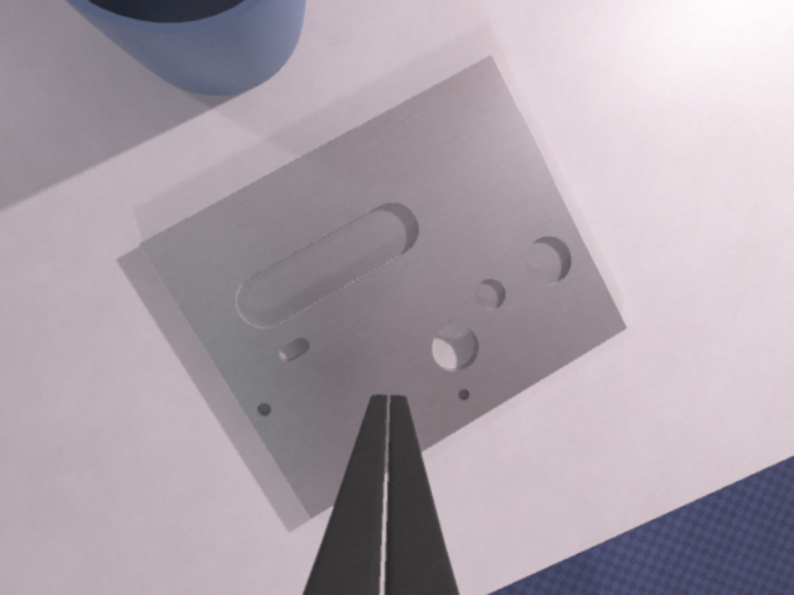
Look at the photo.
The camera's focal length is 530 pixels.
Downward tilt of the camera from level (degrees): 81°
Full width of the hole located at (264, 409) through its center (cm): 0.7 centimetres
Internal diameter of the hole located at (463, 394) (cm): 0.6 centimetres
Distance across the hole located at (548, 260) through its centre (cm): 2.7 centimetres
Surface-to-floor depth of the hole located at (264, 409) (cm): 0.7 centimetres
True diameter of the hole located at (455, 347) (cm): 2.6 centimetres
